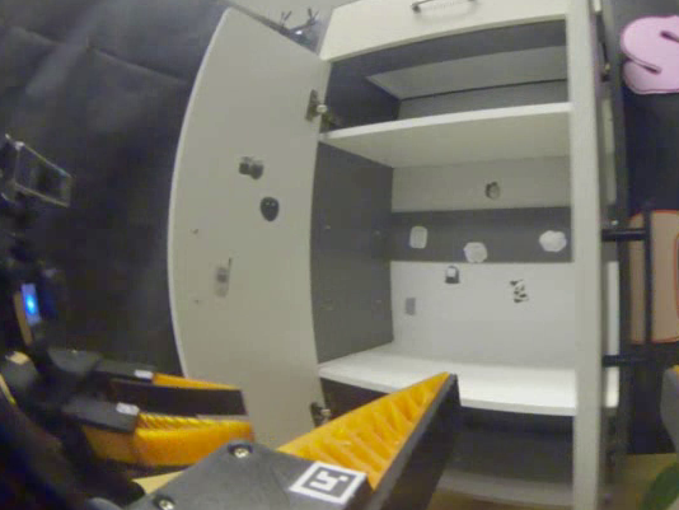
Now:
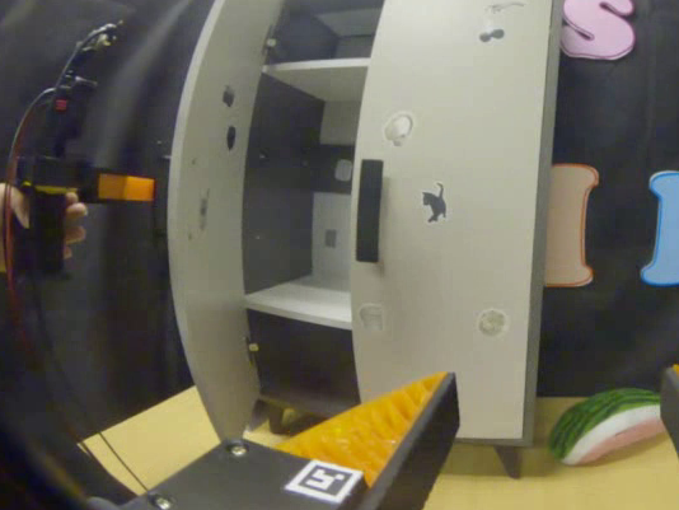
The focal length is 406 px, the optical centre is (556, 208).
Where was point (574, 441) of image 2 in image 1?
[669, 502]
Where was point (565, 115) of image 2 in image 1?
[641, 157]
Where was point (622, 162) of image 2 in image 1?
out of view
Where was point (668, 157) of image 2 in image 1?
out of view
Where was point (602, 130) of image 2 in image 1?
out of view
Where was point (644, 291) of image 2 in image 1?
out of view
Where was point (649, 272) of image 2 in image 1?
out of view
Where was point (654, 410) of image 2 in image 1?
out of view
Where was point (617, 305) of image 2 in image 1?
out of view
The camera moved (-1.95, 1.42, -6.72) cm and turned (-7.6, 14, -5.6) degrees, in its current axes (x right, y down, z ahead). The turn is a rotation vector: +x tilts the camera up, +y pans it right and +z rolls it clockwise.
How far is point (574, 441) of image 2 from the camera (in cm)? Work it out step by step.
Match in image 1: (669, 502)
Lens distortion: too large to triangulate
Depth by eye: about 74.0 cm
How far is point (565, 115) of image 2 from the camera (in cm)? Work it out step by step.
Match in image 1: (641, 157)
Lens distortion: too large to triangulate
Depth by eye: about 92.1 cm
